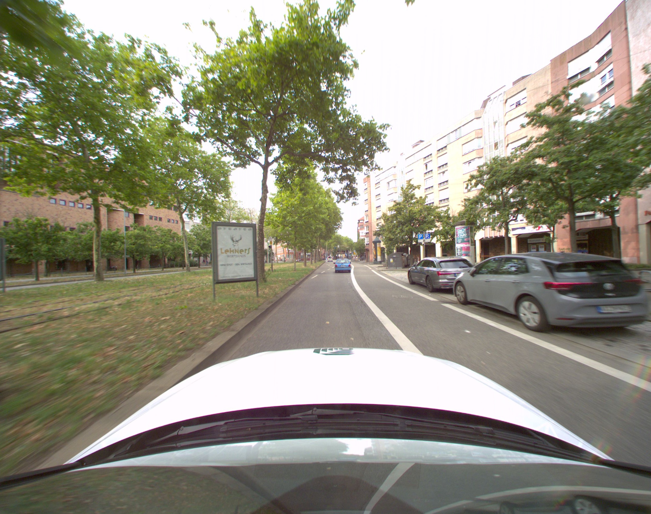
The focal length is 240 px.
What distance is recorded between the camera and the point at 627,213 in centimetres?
1967

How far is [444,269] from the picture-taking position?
31.2 ft

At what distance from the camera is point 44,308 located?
8.24m

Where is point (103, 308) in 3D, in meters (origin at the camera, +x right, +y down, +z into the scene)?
(-5.99, 1.38, 6.45)

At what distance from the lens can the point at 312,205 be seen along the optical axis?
21488mm

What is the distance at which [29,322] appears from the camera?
19.7 feet

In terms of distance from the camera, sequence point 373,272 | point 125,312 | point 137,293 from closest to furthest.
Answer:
point 125,312 → point 137,293 → point 373,272

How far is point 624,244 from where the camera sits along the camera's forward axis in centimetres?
2003

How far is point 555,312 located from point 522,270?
43.9 inches

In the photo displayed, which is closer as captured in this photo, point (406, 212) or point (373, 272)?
point (373, 272)

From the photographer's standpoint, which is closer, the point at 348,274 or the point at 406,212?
the point at 348,274

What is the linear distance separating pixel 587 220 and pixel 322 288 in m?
27.5

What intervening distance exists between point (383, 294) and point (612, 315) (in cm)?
630

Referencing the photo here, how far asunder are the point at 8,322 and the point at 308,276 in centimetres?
1473

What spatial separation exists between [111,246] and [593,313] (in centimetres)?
3967

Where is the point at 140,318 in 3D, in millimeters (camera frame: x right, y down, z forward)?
(-4346, 1425, 5592)

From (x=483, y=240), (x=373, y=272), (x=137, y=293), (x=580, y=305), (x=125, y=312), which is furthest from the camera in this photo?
(x=483, y=240)

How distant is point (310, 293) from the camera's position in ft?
33.5

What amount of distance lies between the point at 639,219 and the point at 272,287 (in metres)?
28.1

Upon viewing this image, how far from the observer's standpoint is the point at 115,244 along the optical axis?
29.5m

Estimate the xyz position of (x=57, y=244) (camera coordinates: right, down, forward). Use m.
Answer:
(-25.97, -1.08, 23.23)

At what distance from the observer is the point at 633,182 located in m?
7.43

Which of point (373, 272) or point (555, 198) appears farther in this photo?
point (373, 272)
